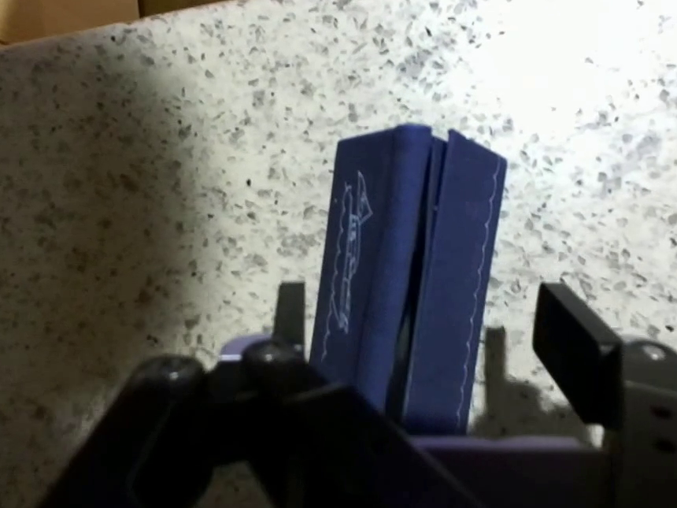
**Depth reading at the point at column 575, row 247 (cm)? Leave out the unit.**
21.9

**I want to know how far the point at column 210, row 100 is from the point at column 575, row 247. [cm] Leave out the unit.**
15.7

**How far is the point at column 650, row 425 from where the picture was taken (cm)? Leave out the unit.**
9.4

**Of the point at column 379, row 12 and the point at column 323, row 398, which is a longer way from the camera?**
point at column 379, row 12

**Where along the depth axis is the point at column 595, row 3, counting from the camera (cm)? Leave out the unit.**
21.6

**Please verify whether the lens is less than 40 cm from the point at column 201, row 213. Write 1 for yes and 0 for no.**
1

